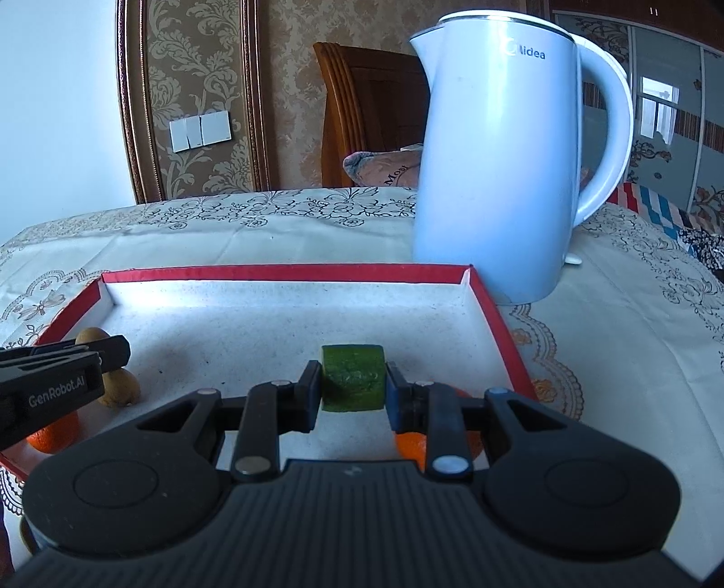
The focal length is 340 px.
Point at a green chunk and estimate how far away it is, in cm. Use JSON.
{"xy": [353, 382], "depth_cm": 12.5}
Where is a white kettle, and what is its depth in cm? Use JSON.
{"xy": [501, 205], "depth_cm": 22.8}
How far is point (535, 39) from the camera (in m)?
0.161
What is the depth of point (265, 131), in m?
0.932
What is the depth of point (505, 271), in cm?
24.6
